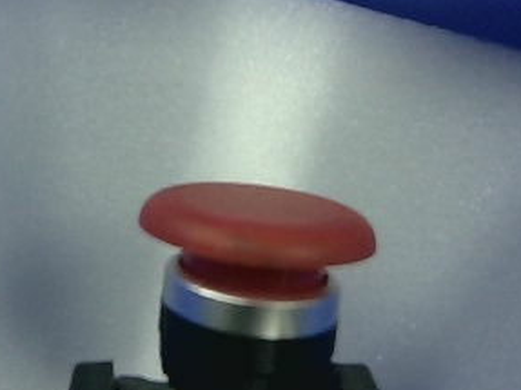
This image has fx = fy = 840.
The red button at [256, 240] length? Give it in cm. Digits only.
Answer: 4.1
